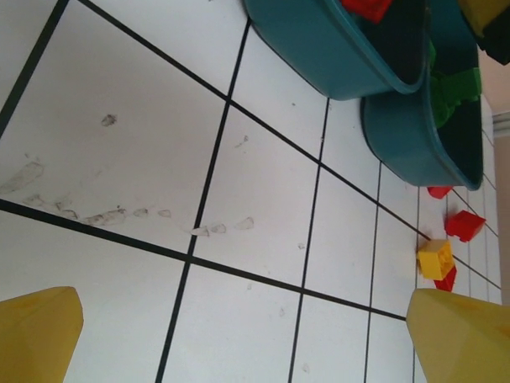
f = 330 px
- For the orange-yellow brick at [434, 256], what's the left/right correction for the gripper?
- right by 20.9 centimeters
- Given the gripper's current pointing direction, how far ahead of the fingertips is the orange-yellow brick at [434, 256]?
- about 21.8 centimeters
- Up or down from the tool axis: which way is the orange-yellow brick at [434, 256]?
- down
